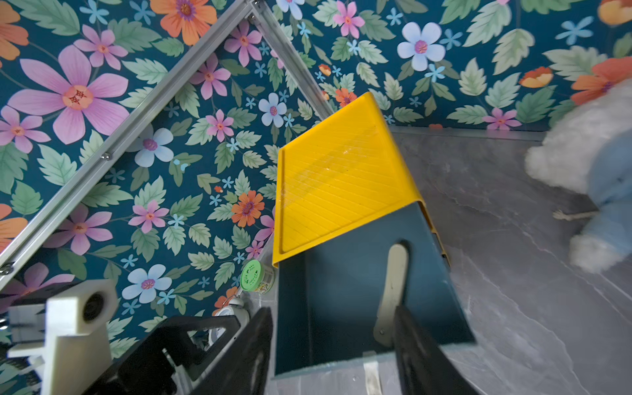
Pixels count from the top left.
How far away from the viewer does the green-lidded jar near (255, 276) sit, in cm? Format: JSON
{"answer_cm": 51.8}
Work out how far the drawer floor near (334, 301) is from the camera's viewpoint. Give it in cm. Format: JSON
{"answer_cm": 27.3}
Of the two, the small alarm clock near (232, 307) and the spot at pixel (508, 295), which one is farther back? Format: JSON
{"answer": "small alarm clock near (232, 307)"}
